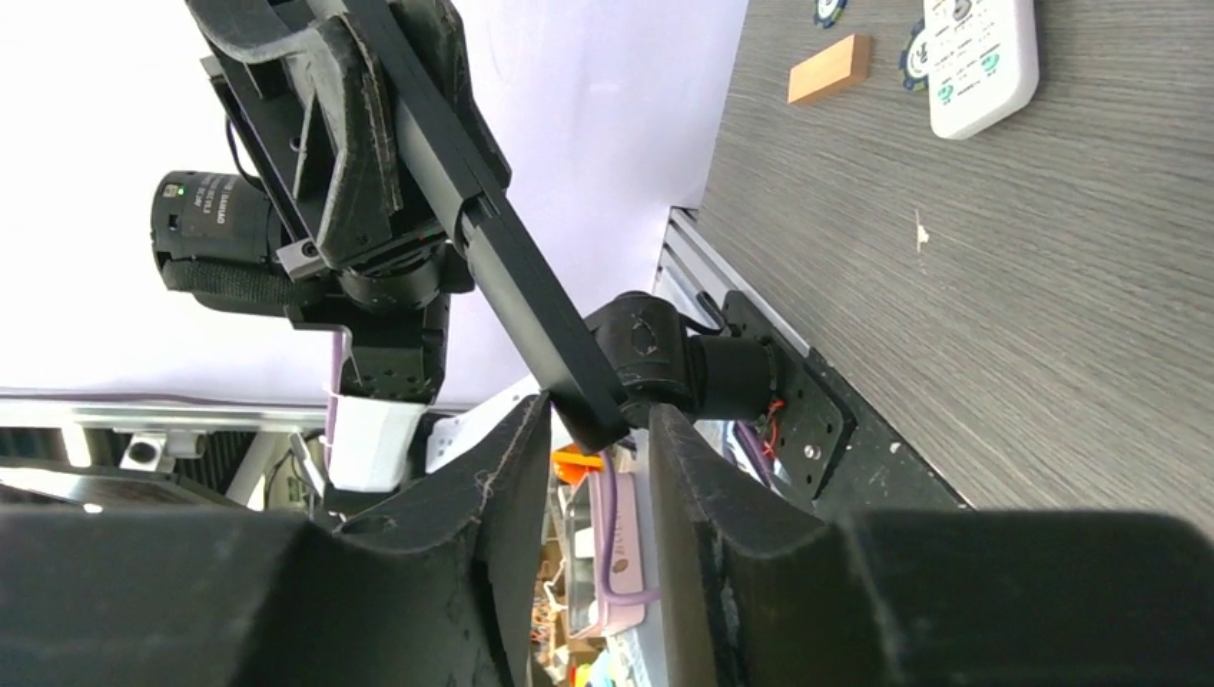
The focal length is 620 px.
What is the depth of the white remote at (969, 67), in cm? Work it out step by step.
Actual size ~ 4.9 cm
Edge pixels: (930, 71), (1037, 62)
Size in pixels = sqrt((1037 - 930)**2 + (71 - 62)**2) = 107 px
Distance from the camera = focal length * actual size / size in pixels = 620 * 4.9 / 107 = 28.4 cm
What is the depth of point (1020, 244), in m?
0.271
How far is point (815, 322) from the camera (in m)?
0.423
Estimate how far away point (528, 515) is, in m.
0.101
